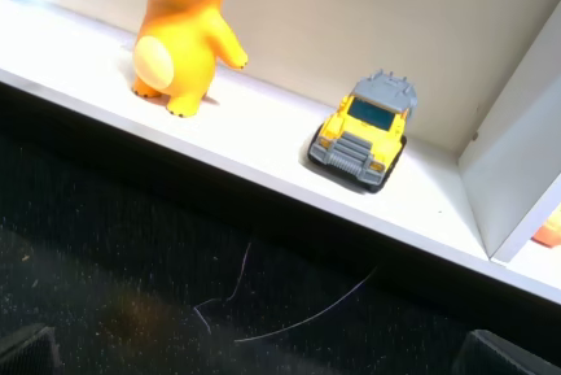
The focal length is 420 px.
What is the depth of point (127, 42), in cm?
45.2
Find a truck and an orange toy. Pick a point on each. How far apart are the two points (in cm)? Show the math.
Truck: pixel (364, 120), depth ≈ 29.8 cm
Orange toy: pixel (183, 46), depth ≈ 30.5 cm
Gap in the image plane ≈ 14.1 cm
Depth gap = 30.5 − 29.8 = 0.7 cm
Total distance = √(gap in the image plane² + depth gap²) = √(14.1² + 0.7²) = 14.1 cm
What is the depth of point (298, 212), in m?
0.441
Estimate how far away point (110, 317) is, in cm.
28.2
